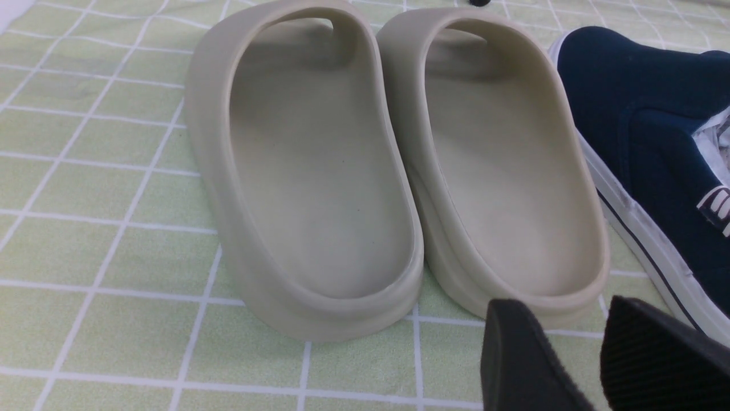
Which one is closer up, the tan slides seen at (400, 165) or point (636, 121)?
the tan slides seen at (400, 165)

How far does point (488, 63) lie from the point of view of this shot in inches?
13.3 inches

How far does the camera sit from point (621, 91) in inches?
14.1 inches

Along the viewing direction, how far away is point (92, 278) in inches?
10.4 inches

